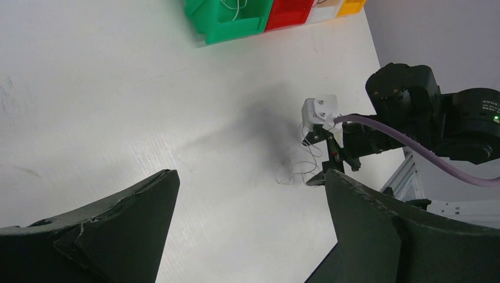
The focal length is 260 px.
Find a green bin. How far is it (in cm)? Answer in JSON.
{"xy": [210, 16], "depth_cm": 34.7}
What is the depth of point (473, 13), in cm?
60.0
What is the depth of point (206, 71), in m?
0.39
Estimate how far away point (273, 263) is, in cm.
44.6
